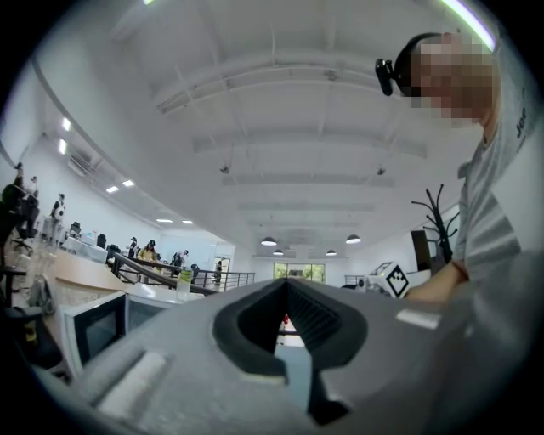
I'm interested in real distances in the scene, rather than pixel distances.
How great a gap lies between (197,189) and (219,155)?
107.1 cm

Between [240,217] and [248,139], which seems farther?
[240,217]

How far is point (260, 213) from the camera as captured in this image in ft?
18.016

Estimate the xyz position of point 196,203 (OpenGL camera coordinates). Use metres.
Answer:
(-2.233, 0.307, -3.096)

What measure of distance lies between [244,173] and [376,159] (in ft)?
12.374

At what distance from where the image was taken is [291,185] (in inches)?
162.08

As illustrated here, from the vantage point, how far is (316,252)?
704.2 centimetres

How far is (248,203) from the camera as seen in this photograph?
16.482 feet

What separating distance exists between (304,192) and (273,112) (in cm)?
279.2

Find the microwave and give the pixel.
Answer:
(94, 327)

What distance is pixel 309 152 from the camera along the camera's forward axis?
2.945 metres

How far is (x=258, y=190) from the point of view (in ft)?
14.333

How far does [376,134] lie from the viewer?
2.170 m

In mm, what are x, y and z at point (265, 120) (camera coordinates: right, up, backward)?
(-278, 1883, -2196)

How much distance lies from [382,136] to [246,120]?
2.979 m

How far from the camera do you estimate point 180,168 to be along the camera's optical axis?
2423mm

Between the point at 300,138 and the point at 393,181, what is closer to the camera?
the point at 300,138

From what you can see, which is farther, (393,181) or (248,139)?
(393,181)
